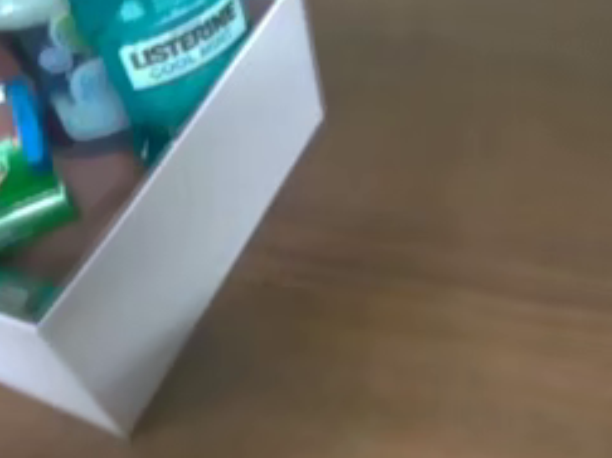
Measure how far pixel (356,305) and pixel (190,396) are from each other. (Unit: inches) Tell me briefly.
The distance from pixel (356,305) to pixel (190,396) is 3.2 in.

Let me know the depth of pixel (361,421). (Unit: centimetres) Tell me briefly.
Along the camera's viewing axis, pixel (361,421) is 33.4 cm out.

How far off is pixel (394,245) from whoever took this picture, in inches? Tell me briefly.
Along the camera's viewing axis, pixel (394,245) is 15.0 in out.

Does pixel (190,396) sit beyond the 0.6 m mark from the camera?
No

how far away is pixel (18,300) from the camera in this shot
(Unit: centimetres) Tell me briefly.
From the viewpoint of this photo, pixel (18,300) is 37.1 cm away.

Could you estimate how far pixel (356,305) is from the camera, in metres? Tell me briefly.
The depth of pixel (356,305) is 0.366 m.

